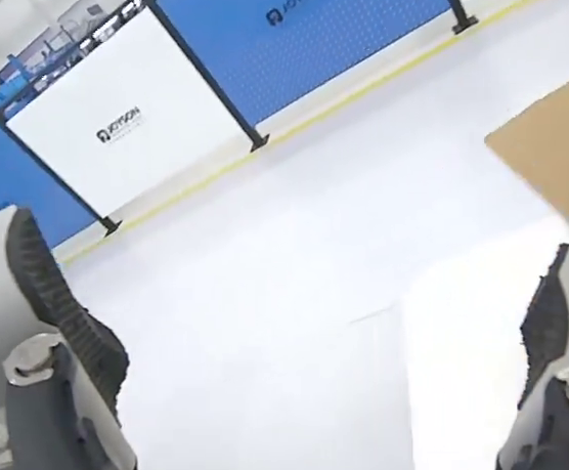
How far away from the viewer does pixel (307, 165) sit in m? Looks like 2.58 m.
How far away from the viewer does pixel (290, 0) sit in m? Looks like 2.67 m.
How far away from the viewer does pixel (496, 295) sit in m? Looks like 0.44 m.
